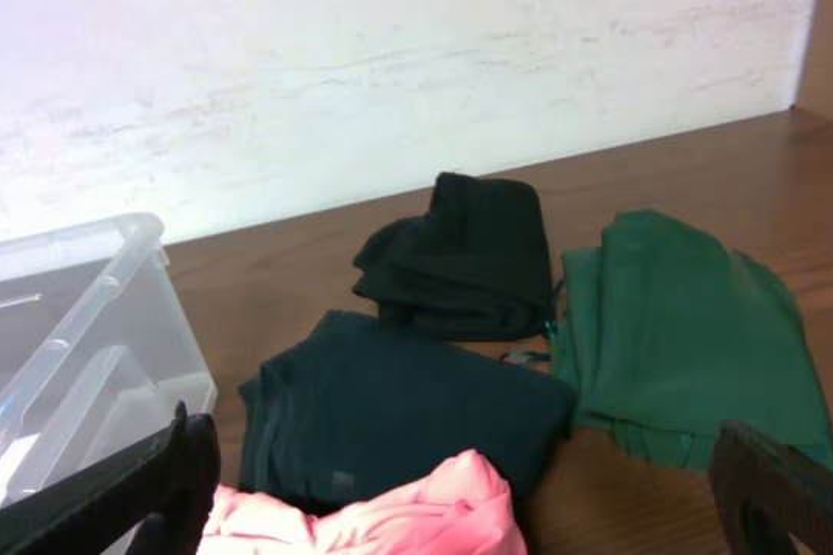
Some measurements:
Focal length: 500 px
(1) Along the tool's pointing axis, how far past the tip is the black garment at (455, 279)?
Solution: 23.8 cm.
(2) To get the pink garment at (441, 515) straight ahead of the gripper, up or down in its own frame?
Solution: Down.
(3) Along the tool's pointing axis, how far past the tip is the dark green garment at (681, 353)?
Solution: 15.1 cm.
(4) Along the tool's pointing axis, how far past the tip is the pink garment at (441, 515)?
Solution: 7.5 cm.
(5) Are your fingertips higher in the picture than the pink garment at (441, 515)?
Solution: Yes.
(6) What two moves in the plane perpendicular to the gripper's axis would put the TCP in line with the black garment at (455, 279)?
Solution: Left by 0.6 cm, down by 7.4 cm.
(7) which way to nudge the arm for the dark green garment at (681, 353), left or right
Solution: Right.
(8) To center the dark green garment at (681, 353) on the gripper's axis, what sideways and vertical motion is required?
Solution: Right by 11.4 cm, down by 7.5 cm.
